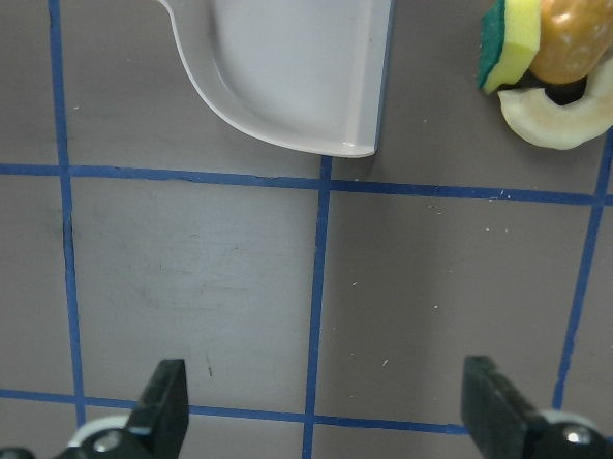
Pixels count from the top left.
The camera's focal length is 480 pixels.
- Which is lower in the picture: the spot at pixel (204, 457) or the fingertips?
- the spot at pixel (204, 457)
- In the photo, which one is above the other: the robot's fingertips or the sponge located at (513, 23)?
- the sponge located at (513, 23)
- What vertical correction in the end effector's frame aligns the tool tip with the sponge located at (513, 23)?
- 159 mm up
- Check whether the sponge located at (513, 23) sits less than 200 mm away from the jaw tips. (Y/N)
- N
